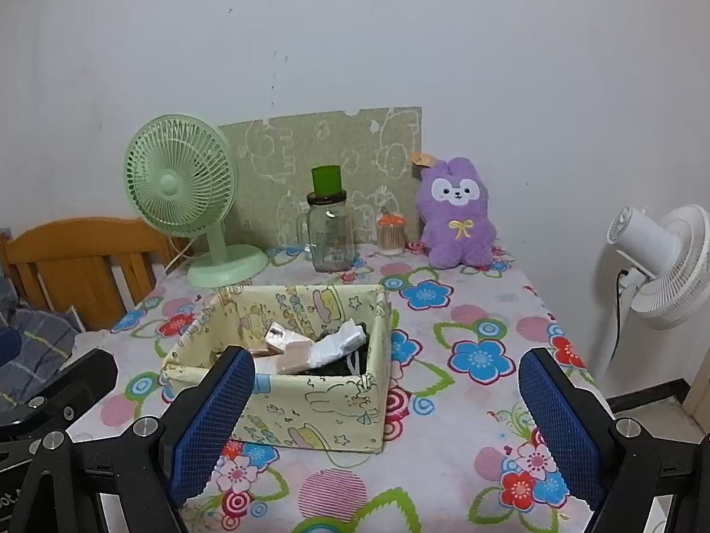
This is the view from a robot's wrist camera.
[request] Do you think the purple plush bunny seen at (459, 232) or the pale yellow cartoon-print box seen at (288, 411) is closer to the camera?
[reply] The pale yellow cartoon-print box is nearer the lens.
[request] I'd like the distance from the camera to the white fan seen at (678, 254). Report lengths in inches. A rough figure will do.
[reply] I'd say 22 inches.
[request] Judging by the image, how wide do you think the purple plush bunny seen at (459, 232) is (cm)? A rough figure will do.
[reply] About 12 centimeters.
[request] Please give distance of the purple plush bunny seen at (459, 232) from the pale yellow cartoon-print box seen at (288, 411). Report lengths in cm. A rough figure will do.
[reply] They're about 44 centimeters apart.
